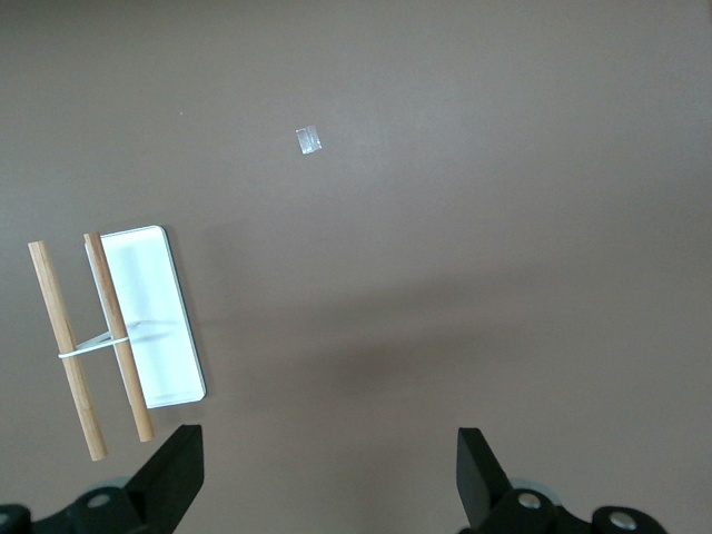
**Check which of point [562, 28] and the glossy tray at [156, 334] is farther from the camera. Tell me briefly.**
The glossy tray at [156, 334] is the more distant one.

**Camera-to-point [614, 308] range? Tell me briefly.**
54.0 centimetres.

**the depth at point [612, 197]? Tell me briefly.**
The camera is 52.0 centimetres from point [612, 197].

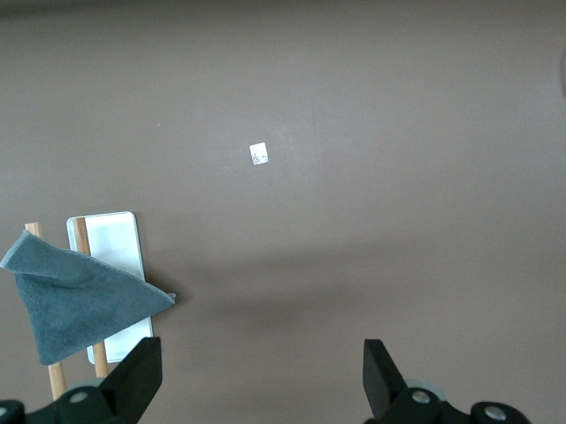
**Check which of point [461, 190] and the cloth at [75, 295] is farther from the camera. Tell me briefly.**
Point [461, 190] is the more distant one.

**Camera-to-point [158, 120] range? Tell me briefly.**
52.9 centimetres.

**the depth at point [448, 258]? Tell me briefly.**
The camera is 54.4 centimetres from point [448, 258].

